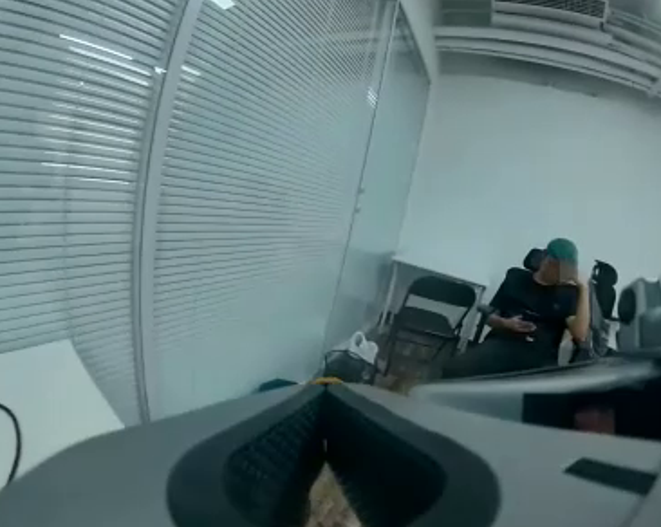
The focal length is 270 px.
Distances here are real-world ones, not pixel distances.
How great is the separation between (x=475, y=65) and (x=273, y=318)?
2.613 metres

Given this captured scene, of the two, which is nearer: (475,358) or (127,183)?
(127,183)

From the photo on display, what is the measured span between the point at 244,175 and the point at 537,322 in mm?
1535

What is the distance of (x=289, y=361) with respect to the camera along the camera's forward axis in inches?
49.09

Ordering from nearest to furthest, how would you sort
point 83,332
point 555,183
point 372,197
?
point 83,332 < point 372,197 < point 555,183

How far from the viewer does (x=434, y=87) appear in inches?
80.71

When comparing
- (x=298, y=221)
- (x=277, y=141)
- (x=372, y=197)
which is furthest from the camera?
(x=372, y=197)

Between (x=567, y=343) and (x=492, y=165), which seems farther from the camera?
(x=492, y=165)

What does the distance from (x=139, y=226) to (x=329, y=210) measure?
801mm

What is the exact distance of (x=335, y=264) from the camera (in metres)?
1.362

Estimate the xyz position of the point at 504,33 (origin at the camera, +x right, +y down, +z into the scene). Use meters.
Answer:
(1.313, -1.700, 1.425)

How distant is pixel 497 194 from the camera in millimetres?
1940

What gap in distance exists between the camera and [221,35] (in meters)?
0.496

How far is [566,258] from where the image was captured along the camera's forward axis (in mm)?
1180

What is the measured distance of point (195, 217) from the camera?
619 mm

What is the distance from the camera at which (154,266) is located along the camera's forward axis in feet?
1.810

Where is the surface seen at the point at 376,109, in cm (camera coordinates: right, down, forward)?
(24.5, -80.7, 128.1)

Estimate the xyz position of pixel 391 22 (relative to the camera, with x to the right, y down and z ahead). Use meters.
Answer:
(0.338, -1.304, 1.145)

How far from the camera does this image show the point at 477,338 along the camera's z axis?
4.564 ft

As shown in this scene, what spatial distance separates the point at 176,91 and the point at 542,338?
1737mm

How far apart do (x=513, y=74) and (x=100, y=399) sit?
3016 millimetres

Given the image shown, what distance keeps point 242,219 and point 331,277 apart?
27.25 inches

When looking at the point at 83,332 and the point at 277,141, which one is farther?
the point at 277,141
